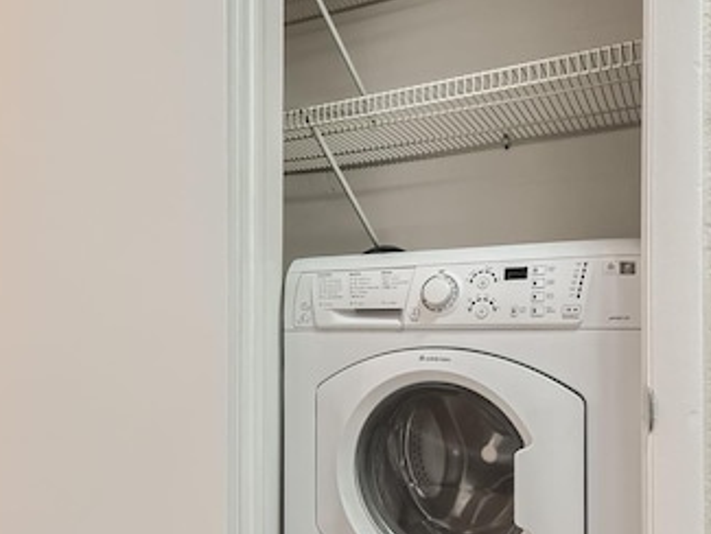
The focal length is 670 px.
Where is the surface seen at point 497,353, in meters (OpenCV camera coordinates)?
(0.22, 0.13, 1.03)

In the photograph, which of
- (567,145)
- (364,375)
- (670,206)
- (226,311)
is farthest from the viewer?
(567,145)

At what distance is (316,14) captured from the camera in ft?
6.43

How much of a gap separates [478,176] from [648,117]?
95 cm

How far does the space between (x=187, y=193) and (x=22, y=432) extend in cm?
45

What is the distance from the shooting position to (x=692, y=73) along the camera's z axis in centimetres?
76

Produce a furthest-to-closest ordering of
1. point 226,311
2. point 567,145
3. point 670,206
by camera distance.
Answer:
1. point 567,145
2. point 226,311
3. point 670,206

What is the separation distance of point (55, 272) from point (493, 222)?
1.06 m

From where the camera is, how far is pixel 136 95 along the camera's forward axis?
99 centimetres

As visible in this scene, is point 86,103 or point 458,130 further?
point 458,130

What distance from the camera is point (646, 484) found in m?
0.73

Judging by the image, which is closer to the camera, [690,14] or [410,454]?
[690,14]

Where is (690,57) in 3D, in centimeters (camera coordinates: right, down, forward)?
(35, -22, 76)

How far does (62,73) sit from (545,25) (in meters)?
1.12

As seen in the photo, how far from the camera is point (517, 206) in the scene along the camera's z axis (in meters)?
1.67

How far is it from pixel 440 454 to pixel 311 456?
23 centimetres

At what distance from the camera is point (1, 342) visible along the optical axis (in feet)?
3.31

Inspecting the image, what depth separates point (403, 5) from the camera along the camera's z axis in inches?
73.2

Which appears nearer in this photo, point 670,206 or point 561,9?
point 670,206

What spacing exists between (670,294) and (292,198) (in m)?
1.34

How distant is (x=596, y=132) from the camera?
1.60 meters

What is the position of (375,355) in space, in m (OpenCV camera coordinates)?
(0.03, 0.15, 1.12)

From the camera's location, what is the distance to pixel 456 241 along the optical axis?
67.8 inches
